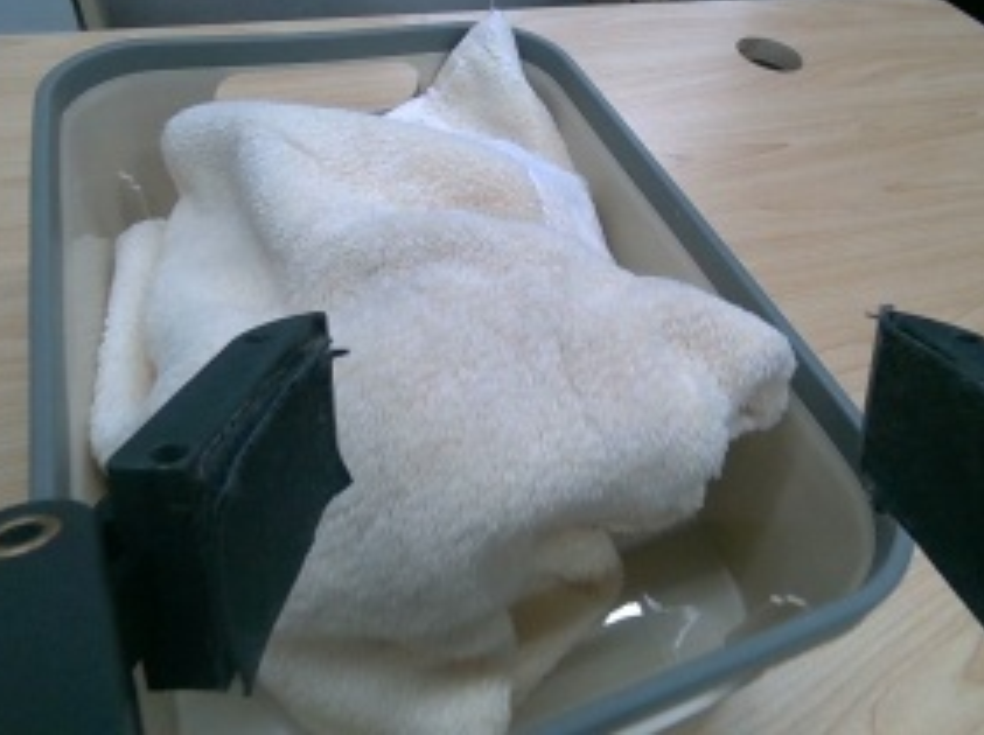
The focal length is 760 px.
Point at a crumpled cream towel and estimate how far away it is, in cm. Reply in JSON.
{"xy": [481, 369], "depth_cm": 16.7}
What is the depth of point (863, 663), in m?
0.245
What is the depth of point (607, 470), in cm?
16.1
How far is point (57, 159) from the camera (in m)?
0.235
